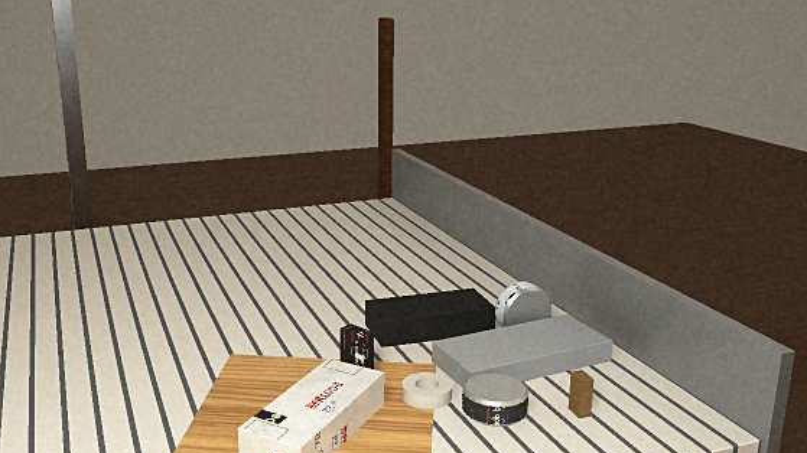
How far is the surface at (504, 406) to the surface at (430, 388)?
12.9 cm.

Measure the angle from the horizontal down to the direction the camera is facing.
17 degrees.

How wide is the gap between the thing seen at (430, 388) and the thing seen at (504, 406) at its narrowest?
1.8 cm.

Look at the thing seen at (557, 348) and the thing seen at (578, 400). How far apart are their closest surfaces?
8.7 cm.

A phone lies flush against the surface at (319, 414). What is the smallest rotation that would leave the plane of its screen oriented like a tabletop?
0 degrees.

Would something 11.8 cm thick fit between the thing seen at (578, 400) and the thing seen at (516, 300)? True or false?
True.

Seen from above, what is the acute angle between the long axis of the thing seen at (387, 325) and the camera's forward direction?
71 degrees.

